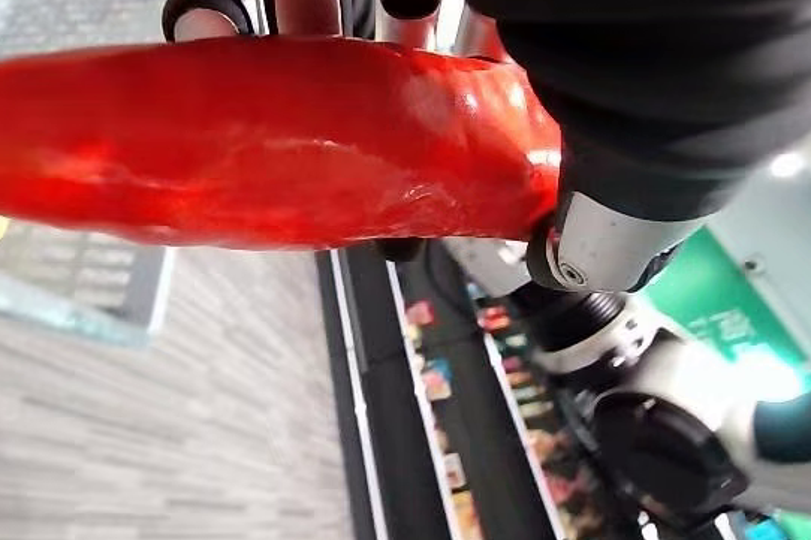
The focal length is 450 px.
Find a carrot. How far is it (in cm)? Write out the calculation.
Pixel: (213, 141)
Edges: (222, 41), (222, 246)
Apparent span = 246 − 41 = 205 px
True span ≈ 4.2 cm
Depth = focal length × true span / apparent span = 450 × 4.2 / 205 = 9.2 cm
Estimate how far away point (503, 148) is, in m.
0.111
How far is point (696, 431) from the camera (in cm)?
25.6
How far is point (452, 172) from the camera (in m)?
0.107
